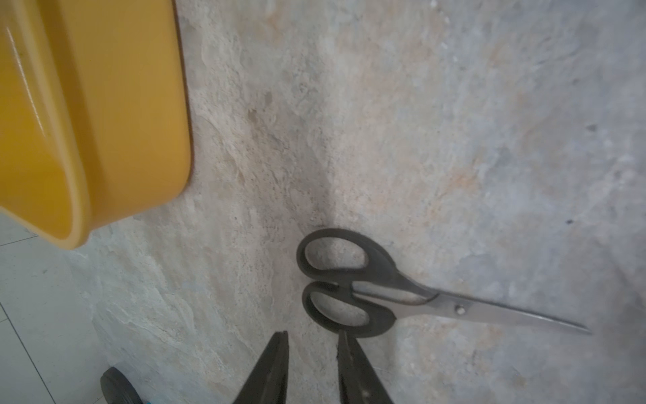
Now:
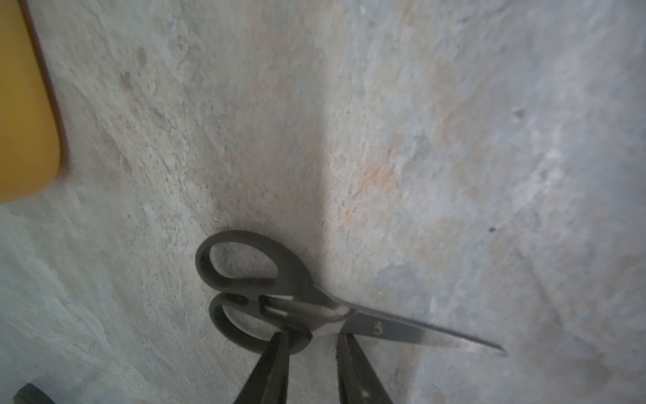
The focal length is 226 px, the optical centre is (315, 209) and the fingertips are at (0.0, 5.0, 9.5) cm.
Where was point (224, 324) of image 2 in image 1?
[312, 309]
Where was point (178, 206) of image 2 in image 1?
[281, 209]
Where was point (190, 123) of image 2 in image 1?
[301, 145]
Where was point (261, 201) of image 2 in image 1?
[355, 203]
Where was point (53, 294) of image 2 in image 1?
[154, 285]
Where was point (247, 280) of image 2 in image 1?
[339, 270]
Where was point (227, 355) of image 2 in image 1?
[307, 339]
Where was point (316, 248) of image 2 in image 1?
[402, 241]
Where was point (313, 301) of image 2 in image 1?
[398, 287]
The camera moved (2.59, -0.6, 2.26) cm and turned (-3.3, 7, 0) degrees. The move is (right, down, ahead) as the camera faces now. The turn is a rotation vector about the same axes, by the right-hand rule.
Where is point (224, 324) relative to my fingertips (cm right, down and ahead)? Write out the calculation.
Match in image 1: (312, 309)
Lens distortion: small
Without the rotation = (312, 309) rotated by (3.3, -7, 0) degrees = (285, 295)
Disparity in x = 285 - 224 = 61 px
Pixels from centre = 285 - 315 = -30 px
Depth = (focal length · move right - pixels from centre · move ahead) / disparity = (226 · 2.59 - (-30) · 2.26) / 61 = (585.34 - (-67.8)) / 61 = 653.14 / 61 = 10.7 cm
Right of the camera ≈ -4.3 cm
Down from the camera ≈ 5.1 cm
Offset = (right, down, depth) - fingertips = (-4.3, 5.1, 10.7) - (0.0, 5.0, 9.5) = (-4.3, 0.1, 1.2) cm
Is that point where the fingertips would close? maybe
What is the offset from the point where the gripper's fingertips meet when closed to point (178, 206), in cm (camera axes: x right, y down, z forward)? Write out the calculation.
Match in image 1: (281, 209)
Lens distortion: small
Without the rotation = (281, 209) rotated by (3.3, -7, 0) degrees = (252, 196)
Disparity in x = 252 - 178 = 74 px
Pixels from centre = 252 - 315 = -63 px
Depth = (focal length · move right - pixels from centre · move ahead) / disparity = (226 · 2.59 - (-63) · 2.26) / 74 = (585.34 - (-142.38)) / 74 = 727.72 / 74 = 9.8 cm
Right of the camera = (x - centre x) · depth / focal length = (178 - 315) · 9.8 / 226 = -5.9 cm
Down from the camera = (y - centre y) · depth / focal length = (206 - 209) · 9.8 / 226 = -0.1 cm
Offset = (right, down, depth) - fingertips = (-5.9, -0.1, 9.8) - (0.0, 5.0, 9.5) = (-5.9, -5.1, 0.3) cm
Is that point where the fingertips would close? no
